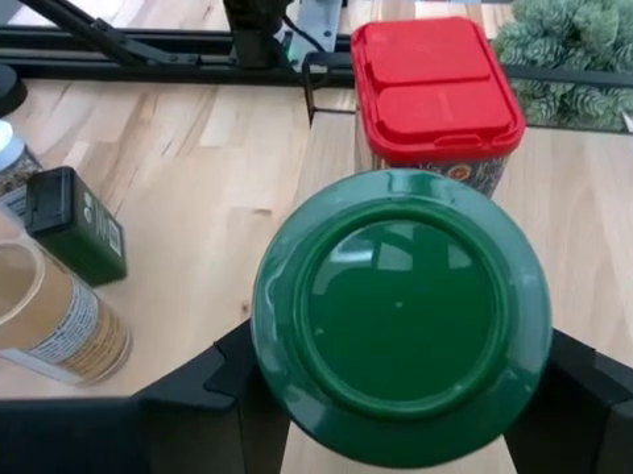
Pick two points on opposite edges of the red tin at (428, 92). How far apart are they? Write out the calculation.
Physical span ≈ 4.8 cm
Edges: (358, 97), (509, 87)
Apparent span = sqrt((509 - 358)^2 + (97 - 87)^2) = 151 px
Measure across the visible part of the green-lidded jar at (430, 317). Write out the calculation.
Physical span ≈ 4.5 cm
Edges: (252, 317), (551, 317)
Apparent span = 551 - 252 = 299 px
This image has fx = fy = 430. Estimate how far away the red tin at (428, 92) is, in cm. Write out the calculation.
Depth = focal length * physical span / apparent span = 430 * 4.8 / 151 = 13.7 cm
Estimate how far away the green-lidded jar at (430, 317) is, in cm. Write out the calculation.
Depth = focal length * physical span / apparent span = 430 * 4.5 / 299 = 6.5 cm
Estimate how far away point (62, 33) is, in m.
0.52
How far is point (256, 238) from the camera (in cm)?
37.5
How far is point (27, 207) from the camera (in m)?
0.29
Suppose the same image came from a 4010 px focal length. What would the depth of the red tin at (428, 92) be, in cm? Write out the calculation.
Depth = focal length * physical span / apparent span = 4010 * 4.8 / 151 = 127.5 cm
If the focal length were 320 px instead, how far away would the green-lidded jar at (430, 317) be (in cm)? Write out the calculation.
Depth = focal length * physical span / apparent span = 320 * 4.5 / 299 = 4.8 cm
